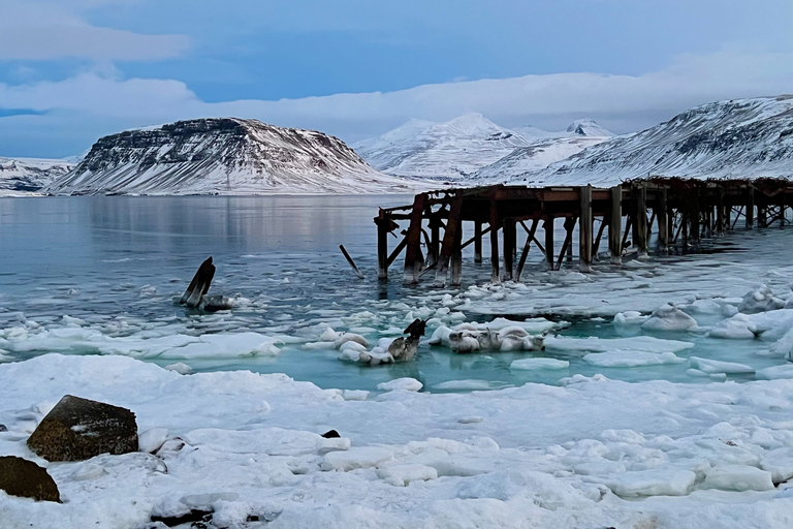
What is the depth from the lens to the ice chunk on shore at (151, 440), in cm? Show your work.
Edges: (138, 439), (167, 439)
Physical size parallel to the image plane: about 23.3 cm
Size in pixels = 167 - 138 = 29 px
Focal length: about 750 px
Depth = focal length * physical size / size in pixels = 750 * 23.3 / 29 = 602.6 cm
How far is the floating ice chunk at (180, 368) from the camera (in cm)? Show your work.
Edges: (166, 365), (191, 372)
Physical size parallel to the image plane: about 34.3 cm
Size in pixels = sqrt((191 - 166)^2 + (372 - 365)^2) = 26 px
Depth = focal length * physical size / size in pixels = 750 * 34.3 / 26 = 989.4 cm
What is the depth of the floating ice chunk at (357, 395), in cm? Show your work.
Edges: (342, 393), (368, 394)
Physical size parallel to the image plane: about 29.8 cm
Size in pixels = sqrt((368 - 342)^2 + (394 - 393)^2) = 26 px
Depth = focal length * physical size / size in pixels = 750 * 29.8 / 26 = 859.6 cm
